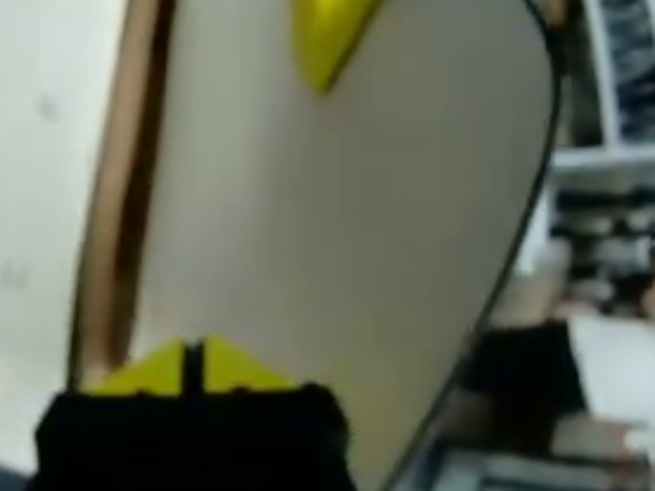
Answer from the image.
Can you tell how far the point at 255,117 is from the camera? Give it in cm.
15.9 cm.
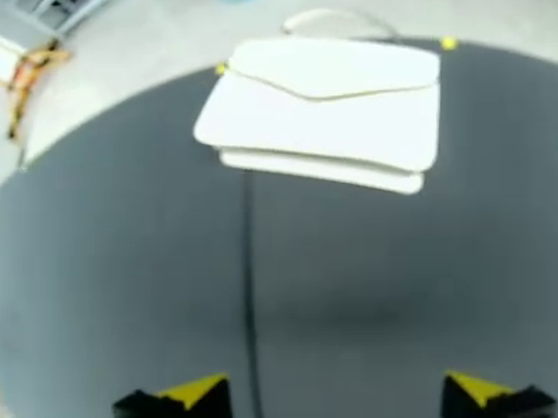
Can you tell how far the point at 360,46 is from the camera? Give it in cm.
23.3 cm.
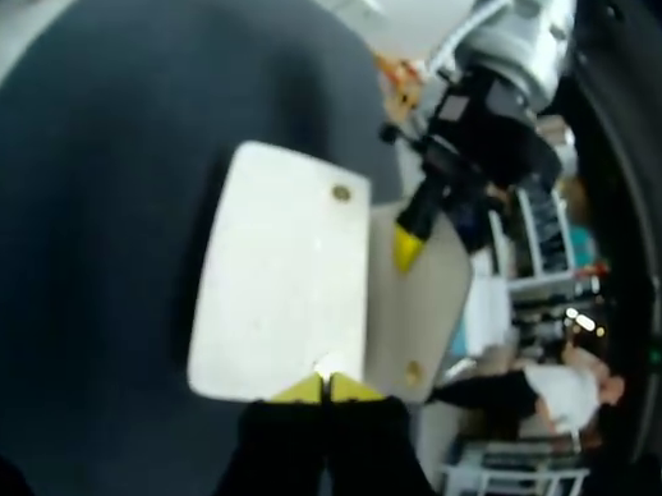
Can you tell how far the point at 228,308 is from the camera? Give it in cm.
17.0 cm.
